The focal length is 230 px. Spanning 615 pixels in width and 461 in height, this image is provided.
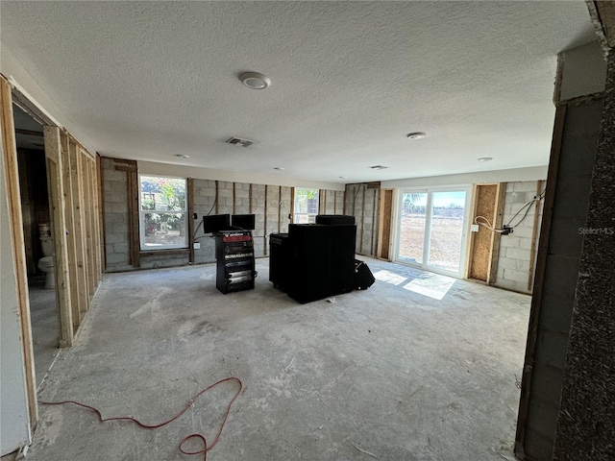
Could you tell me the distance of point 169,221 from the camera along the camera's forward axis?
5.36 m

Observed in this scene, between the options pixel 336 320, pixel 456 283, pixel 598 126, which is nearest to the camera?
pixel 598 126

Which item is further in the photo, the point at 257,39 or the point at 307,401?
the point at 307,401

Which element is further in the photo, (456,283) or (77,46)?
(456,283)

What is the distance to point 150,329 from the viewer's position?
2.67 m

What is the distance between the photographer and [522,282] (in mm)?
4391

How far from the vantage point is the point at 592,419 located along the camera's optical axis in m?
0.88

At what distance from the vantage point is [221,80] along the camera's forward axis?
1.64m

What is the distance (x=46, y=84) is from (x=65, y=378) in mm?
2314

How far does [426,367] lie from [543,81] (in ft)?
7.93

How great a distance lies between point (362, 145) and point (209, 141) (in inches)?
83.9

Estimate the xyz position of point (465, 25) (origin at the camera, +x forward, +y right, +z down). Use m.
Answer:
(1.09, 0.75, -0.97)

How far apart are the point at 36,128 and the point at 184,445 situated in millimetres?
4112

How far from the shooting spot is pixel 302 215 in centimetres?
726

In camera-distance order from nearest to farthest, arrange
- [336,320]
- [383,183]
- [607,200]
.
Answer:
[607,200], [336,320], [383,183]

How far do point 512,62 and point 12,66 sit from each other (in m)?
3.01

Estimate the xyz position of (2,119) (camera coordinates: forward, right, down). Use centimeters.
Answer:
(129, -170, -62)

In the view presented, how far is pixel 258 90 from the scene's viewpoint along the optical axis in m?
1.77

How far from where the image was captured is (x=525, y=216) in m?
4.33

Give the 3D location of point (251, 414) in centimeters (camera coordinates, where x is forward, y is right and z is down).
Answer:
(163, -40, 129)

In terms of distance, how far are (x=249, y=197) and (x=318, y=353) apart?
15.5 feet

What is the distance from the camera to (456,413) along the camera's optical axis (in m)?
1.70

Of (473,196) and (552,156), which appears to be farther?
(473,196)
